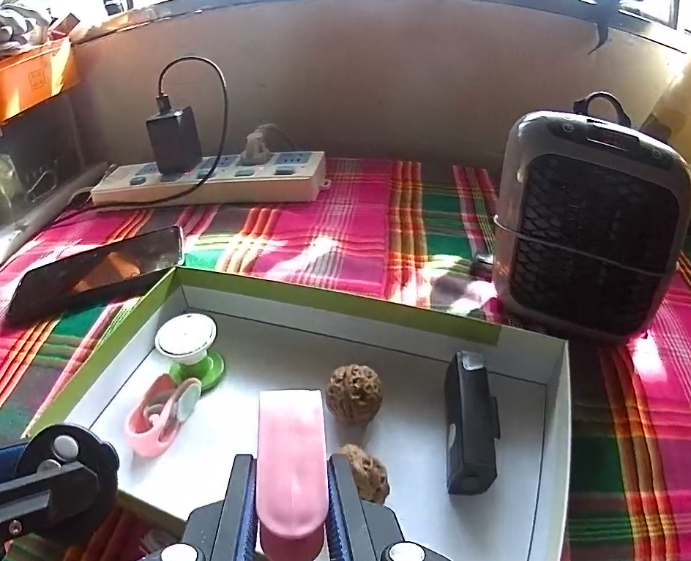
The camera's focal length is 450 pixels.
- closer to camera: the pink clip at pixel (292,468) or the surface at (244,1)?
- The pink clip at pixel (292,468).
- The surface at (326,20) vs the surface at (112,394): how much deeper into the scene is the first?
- 24.0 centimeters.
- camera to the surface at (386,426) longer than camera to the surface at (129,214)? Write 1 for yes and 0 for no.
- 0
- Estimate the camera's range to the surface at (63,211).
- 47.9 centimeters.
